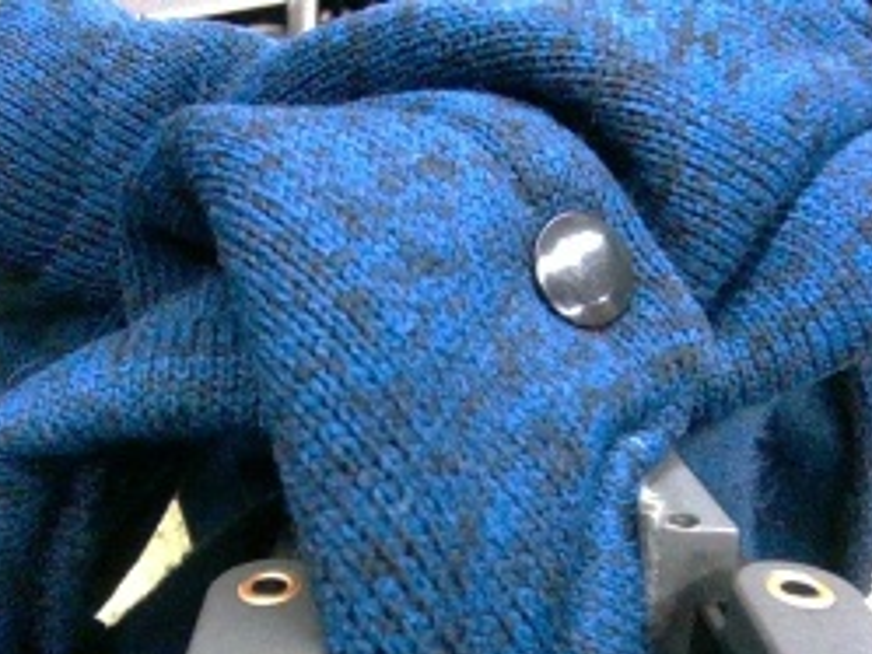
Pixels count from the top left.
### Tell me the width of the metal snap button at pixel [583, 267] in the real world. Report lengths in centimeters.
1 cm

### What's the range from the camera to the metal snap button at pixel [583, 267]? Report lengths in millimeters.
79 mm

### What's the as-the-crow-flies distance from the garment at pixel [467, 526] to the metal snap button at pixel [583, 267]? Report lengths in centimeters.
3 cm

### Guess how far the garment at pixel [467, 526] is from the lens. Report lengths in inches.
3 in

